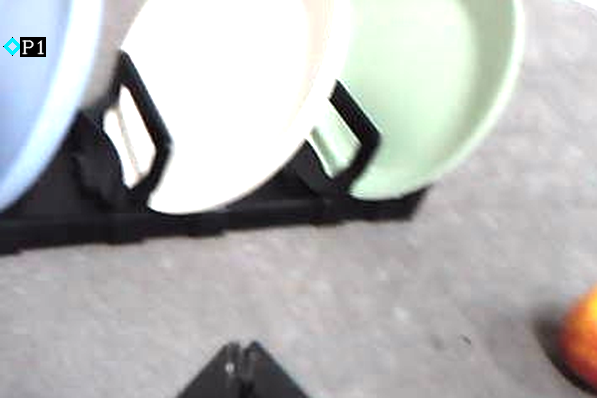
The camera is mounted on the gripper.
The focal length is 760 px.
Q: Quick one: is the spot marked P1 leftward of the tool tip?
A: Yes
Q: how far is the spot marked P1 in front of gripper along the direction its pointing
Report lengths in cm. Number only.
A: 34.8
